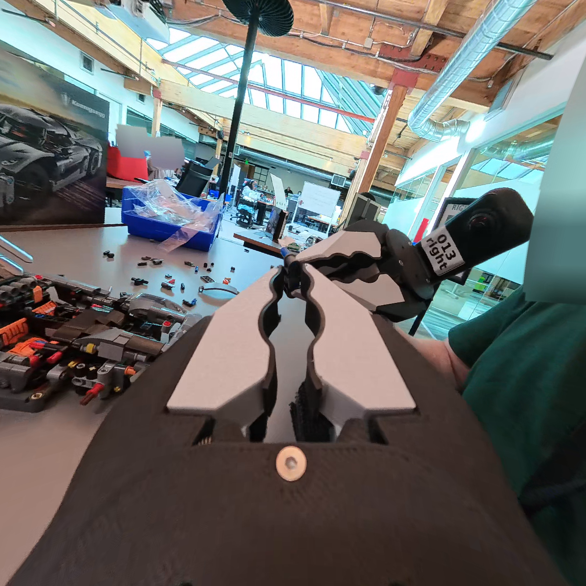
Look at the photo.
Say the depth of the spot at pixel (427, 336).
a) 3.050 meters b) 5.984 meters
a)
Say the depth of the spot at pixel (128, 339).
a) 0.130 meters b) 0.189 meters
b)
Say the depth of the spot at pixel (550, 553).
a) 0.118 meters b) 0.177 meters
b)
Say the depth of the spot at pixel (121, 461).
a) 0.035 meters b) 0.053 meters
b)
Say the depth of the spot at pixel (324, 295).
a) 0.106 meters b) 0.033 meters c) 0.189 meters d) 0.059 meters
a)
